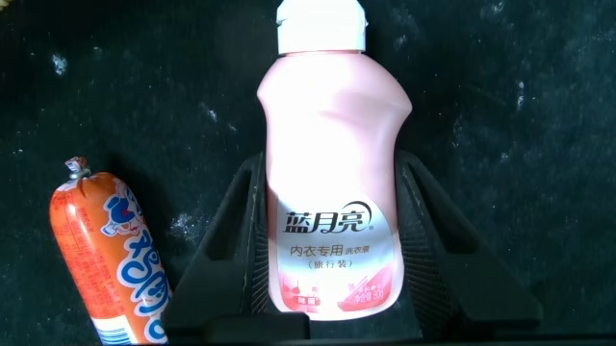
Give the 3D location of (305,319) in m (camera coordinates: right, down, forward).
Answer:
(0.001, 0.030, 0.063)

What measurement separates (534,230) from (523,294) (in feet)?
0.321

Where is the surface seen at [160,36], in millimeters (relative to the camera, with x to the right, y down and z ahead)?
(-51, -49, 111)

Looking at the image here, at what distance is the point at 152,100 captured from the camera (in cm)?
11.7

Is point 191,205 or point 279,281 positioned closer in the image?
point 279,281

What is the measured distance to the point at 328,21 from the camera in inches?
3.62

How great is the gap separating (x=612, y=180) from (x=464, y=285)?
0.416ft

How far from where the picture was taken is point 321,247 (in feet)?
0.329

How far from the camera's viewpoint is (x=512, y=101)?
0.125 metres

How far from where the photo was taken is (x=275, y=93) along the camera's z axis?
0.096m

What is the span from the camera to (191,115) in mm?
119

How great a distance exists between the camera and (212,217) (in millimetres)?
131

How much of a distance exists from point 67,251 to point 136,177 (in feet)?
0.112

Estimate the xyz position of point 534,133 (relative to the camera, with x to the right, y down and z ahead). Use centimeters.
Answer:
(9.8, -1.6, 13.0)

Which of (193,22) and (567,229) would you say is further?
(567,229)

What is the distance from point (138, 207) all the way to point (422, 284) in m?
0.103

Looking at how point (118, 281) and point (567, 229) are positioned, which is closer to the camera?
point (118, 281)

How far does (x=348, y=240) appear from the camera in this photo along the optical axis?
100 mm

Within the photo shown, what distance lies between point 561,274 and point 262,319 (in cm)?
16.2

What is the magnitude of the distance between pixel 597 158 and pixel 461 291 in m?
0.121

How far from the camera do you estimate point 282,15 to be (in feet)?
0.311
